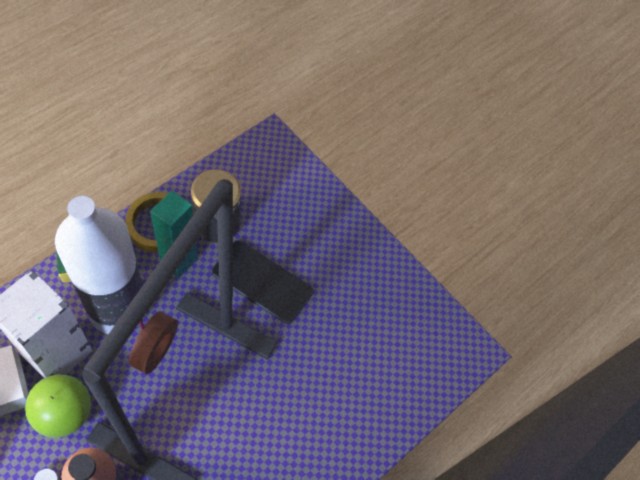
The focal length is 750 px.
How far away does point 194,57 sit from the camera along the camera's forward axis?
7.651ft

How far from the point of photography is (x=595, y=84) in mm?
2454

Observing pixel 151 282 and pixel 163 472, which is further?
pixel 163 472

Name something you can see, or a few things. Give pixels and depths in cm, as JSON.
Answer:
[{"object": "box", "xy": [42, 326], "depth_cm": 92.4}, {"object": "phone", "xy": [267, 283], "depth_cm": 117.1}]

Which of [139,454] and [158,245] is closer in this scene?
[139,454]

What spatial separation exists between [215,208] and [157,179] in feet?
4.673

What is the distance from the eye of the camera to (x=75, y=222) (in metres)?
0.865

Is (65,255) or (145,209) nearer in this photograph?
(65,255)

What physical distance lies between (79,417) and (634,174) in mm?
1883

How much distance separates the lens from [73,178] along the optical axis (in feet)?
6.883

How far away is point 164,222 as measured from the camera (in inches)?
39.98

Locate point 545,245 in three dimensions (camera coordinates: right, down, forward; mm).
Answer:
(648, 16, 2161)

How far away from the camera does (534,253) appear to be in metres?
2.145

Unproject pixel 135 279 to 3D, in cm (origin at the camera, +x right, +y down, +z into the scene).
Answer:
(-24.9, 5.3, 101.6)

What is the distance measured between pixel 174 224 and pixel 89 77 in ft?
4.637

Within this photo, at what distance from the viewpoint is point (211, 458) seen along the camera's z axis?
105.2 centimetres

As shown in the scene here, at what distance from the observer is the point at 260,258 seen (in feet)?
3.900

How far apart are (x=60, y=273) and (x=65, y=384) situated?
7.28 inches
